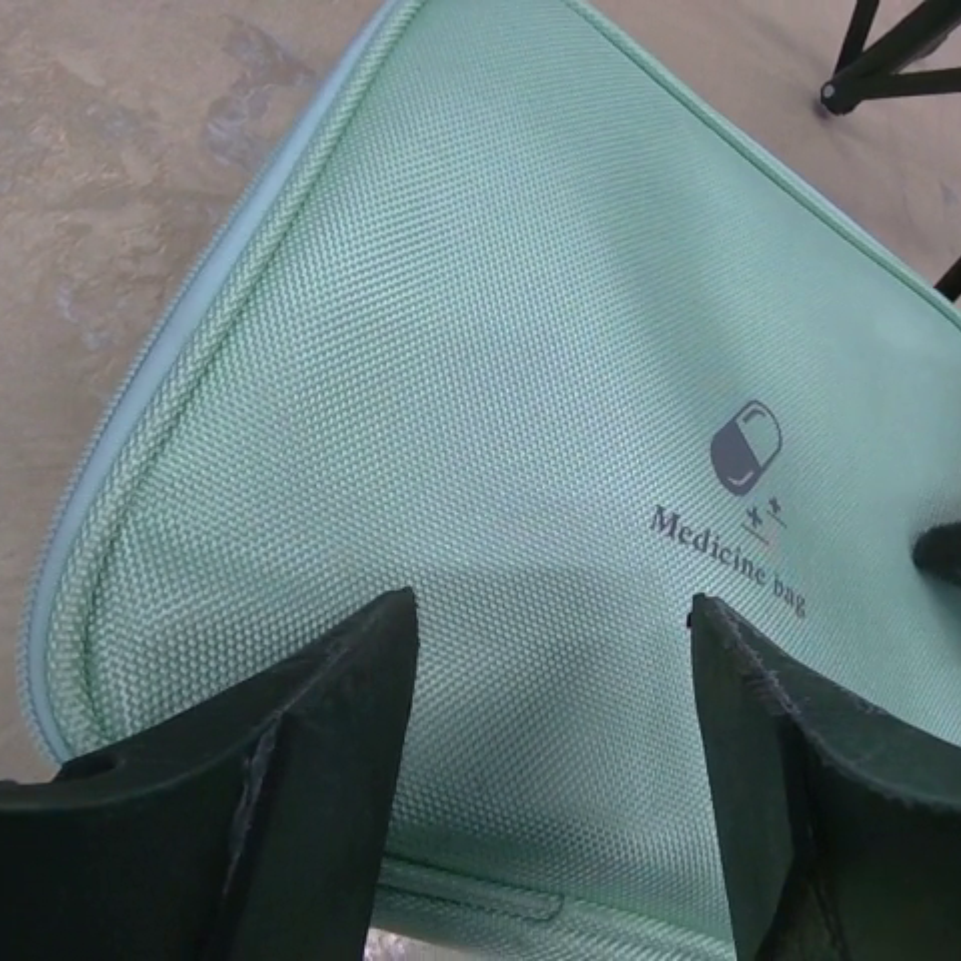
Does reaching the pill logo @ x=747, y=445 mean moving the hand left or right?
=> Right.
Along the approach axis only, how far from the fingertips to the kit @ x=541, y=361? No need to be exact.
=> About 0.06 m.
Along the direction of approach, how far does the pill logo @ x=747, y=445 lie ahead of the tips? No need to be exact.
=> About 0.07 m.
